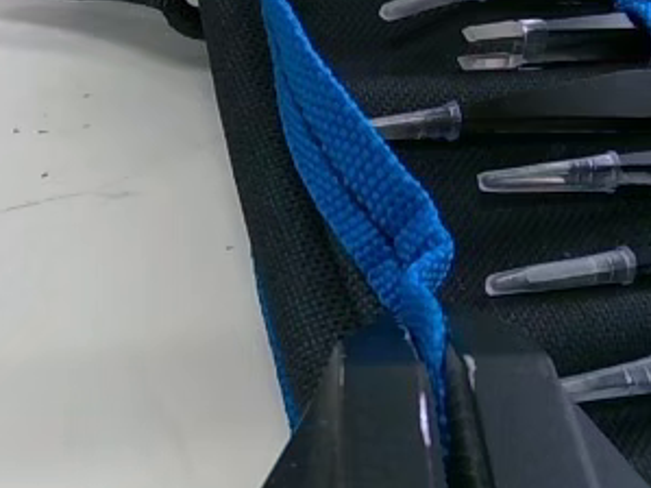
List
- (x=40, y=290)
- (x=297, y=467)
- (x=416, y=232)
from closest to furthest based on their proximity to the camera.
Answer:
1. (x=297, y=467)
2. (x=416, y=232)
3. (x=40, y=290)

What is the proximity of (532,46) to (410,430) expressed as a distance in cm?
11.9

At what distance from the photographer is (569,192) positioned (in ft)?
0.483

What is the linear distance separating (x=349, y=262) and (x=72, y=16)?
0.102 meters

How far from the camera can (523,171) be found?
147 mm

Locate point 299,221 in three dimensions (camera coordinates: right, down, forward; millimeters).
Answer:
(-4, -3, 131)

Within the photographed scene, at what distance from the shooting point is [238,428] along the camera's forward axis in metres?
0.126

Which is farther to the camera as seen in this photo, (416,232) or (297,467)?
(416,232)

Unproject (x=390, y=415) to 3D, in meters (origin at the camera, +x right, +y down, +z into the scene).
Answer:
(0.005, 0.014, 0.070)

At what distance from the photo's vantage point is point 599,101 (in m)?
0.155

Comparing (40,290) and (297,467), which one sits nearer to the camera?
(297,467)

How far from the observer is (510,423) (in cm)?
6.9

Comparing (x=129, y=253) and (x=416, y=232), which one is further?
(x=129, y=253)

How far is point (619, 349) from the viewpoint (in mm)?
131

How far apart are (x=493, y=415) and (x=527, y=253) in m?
0.073

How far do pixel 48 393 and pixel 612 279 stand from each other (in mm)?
92

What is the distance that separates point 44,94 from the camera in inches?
6.81

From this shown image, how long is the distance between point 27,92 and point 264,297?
0.248 feet

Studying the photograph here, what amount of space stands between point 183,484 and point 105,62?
9.5 cm

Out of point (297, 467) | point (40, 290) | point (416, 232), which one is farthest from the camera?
point (40, 290)

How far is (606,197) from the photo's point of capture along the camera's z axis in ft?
0.482

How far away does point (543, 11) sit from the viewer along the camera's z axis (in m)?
0.176

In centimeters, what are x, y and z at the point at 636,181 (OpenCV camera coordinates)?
(5.5, -1.1, 14.8)
